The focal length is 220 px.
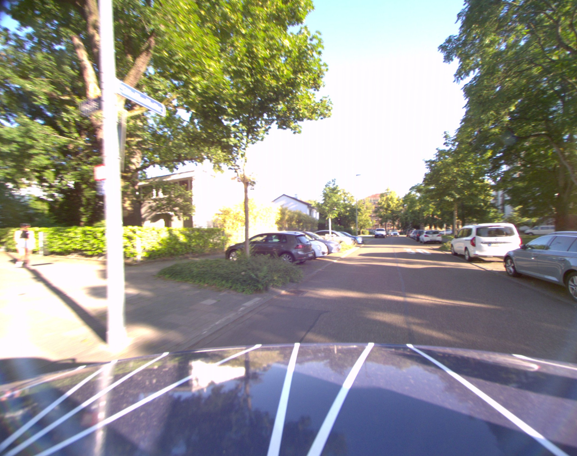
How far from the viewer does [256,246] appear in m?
9.52

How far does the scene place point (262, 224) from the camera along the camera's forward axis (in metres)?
17.8

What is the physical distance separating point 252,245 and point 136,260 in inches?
187

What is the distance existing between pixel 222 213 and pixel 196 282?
374 inches

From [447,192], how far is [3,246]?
31528 mm

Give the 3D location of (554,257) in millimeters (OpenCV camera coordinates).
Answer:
(6457, 714, 5002)

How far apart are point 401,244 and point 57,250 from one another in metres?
26.8

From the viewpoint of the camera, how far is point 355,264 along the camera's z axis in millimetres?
10211

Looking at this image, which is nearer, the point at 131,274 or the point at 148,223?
the point at 131,274

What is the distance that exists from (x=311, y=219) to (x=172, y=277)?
19.0 m

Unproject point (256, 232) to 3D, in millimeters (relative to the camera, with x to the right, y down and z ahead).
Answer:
(-2415, 386, 16925)

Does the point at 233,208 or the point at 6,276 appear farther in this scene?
the point at 233,208

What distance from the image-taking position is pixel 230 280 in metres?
6.15

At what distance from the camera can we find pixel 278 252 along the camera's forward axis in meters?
9.01

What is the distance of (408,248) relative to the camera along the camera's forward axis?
1776cm

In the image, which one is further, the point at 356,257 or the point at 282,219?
the point at 282,219

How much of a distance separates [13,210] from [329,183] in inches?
1390

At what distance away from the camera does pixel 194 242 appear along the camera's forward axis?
11525 millimetres

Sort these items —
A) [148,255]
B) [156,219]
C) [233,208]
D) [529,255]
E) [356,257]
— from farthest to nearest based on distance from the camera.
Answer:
1. [156,219]
2. [233,208]
3. [356,257]
4. [148,255]
5. [529,255]

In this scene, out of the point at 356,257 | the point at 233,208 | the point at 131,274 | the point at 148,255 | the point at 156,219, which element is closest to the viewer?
the point at 131,274

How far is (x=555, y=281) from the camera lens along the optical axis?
483cm

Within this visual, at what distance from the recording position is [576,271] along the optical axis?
4238 millimetres

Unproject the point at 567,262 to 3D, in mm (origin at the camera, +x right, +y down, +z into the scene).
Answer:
(6145, 751, 4524)
